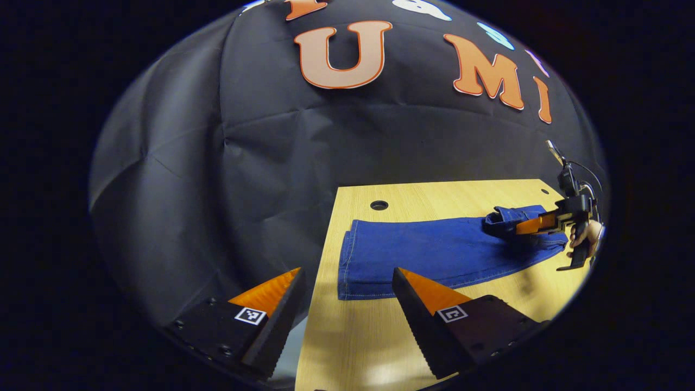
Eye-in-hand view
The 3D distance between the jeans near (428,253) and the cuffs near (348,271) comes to 0.166 m.
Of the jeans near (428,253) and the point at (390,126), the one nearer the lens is the jeans near (428,253).
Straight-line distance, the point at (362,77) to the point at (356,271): 0.514 m.
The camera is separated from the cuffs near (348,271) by 0.294 m.
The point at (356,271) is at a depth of 0.292 m.
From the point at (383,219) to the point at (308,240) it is 0.335 m.
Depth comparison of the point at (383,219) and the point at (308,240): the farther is the point at (308,240).
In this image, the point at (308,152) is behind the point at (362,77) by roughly 0.151 m.
